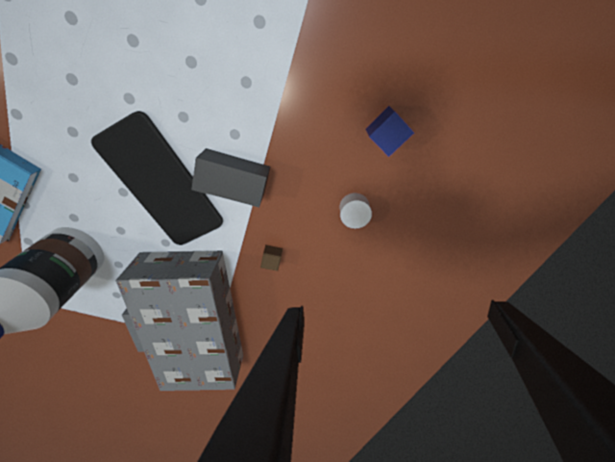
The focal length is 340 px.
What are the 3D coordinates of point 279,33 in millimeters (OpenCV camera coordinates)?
(-25, -182, 313)

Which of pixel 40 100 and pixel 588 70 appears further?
pixel 40 100

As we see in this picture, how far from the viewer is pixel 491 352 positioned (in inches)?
57.08

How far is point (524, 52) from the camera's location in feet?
1.018

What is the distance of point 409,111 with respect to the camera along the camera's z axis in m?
0.341

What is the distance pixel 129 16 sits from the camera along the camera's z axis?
31.3cm

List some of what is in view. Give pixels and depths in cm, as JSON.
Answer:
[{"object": "bottle", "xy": [31, 287], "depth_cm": 34.5}, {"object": "cap", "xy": [355, 211], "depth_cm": 37.6}, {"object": "box", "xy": [184, 318], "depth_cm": 41.2}, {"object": "phone", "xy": [157, 177], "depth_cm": 37.9}, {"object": "block", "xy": [389, 131], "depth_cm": 32.1}]

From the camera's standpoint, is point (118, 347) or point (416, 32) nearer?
point (416, 32)

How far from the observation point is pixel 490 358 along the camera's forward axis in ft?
4.816

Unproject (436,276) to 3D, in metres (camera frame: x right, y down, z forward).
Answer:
(0.174, 0.061, 0.442)

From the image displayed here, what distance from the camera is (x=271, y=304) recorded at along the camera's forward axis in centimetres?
47.6

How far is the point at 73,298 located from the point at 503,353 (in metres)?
1.600

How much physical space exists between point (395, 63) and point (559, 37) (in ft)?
0.502

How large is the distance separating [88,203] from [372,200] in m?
0.331

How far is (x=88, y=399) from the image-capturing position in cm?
59.5

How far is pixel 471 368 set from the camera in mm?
1503

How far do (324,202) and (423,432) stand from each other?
6.081 feet
